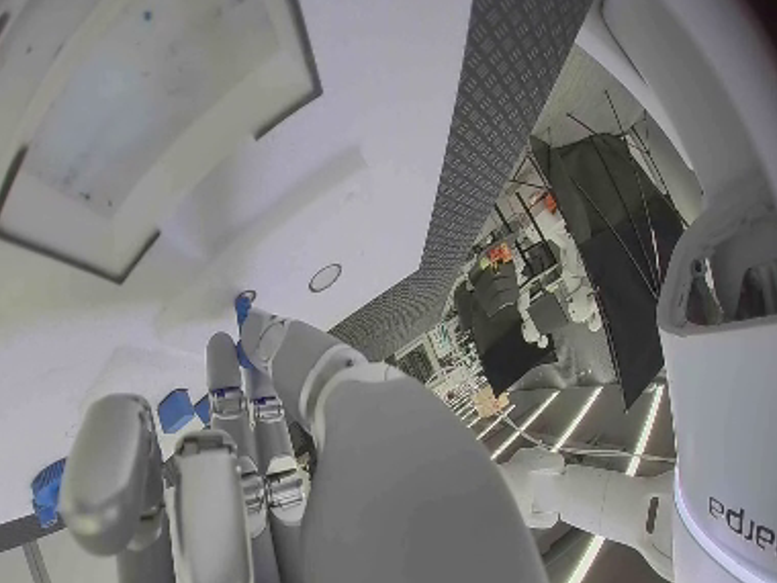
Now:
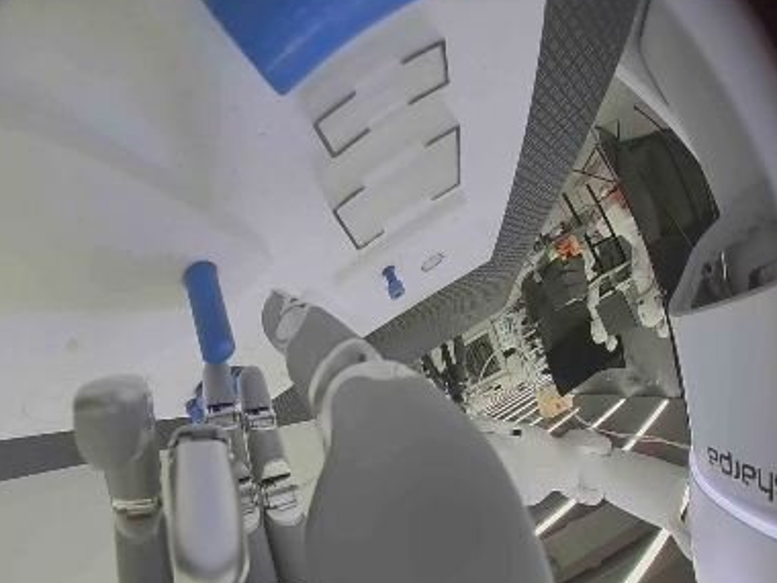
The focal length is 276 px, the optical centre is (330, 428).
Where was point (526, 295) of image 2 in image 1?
[459, 304]
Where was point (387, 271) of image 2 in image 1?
[246, 304]
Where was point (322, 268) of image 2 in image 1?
[125, 322]
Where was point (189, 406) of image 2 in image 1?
[40, 504]
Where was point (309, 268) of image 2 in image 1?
[101, 327]
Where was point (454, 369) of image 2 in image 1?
hidden
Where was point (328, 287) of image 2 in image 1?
[154, 344]
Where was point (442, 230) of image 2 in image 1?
[335, 226]
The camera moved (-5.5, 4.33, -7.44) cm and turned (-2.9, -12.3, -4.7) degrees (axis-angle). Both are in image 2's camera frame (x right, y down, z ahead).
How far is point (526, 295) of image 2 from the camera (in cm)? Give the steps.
In image 1: (459, 304)
Lens distortion: too large to triangulate
Depth: about 154.4 cm
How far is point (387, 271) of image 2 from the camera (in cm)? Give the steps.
In image 1: (246, 304)
Lens distortion: too large to triangulate
Depth: about 20.4 cm
